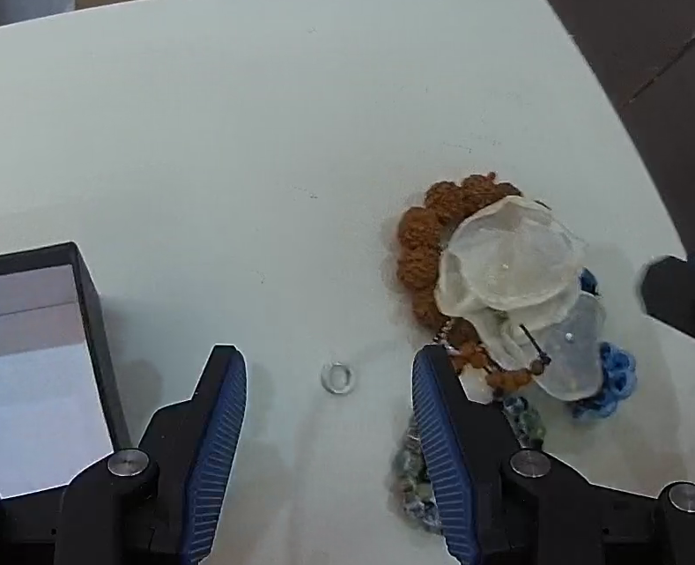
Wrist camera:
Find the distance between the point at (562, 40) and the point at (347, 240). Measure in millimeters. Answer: 220 mm
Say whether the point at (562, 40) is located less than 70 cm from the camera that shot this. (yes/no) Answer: Yes
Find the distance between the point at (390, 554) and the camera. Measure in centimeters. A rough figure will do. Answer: 20 cm
